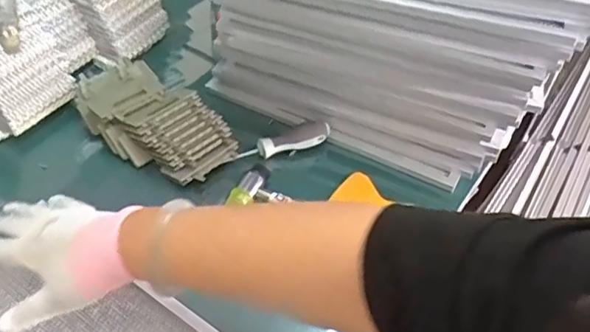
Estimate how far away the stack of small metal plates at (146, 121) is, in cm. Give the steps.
Edges: (80, 74), (229, 161)
Actual size ~ 20.2 cm
Apparent size = sqrt((229 - 80)**2 + (161 - 74)**2) = 173 px
Focal length ~ 580 px
Depth = focal length * actual size / apparent size = 580 * 20.2 / 173 = 67.7 cm
